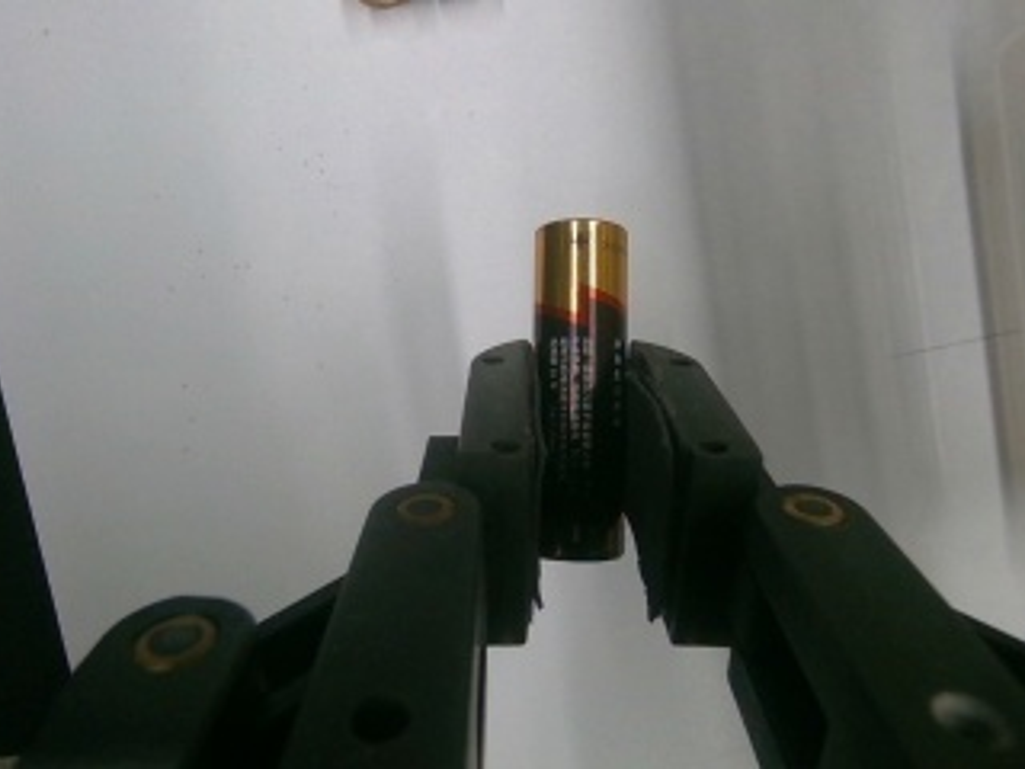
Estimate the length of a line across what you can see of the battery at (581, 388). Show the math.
Actual size ≈ 5.1 cm
Edges: (581, 219), (581, 559)
Apparent size = 559 − 219 = 340 px
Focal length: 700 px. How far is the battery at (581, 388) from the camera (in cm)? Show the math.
Depth = focal length × actual size / apparent size = 700 × 5.1 / 340 = 10.5 cm
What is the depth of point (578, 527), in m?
0.100
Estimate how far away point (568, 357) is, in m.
0.104
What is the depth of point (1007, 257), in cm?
17.1
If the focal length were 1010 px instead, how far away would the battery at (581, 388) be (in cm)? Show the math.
Depth = focal length × actual size / apparent size = 1010 × 5.1 / 340 = 15.2 cm
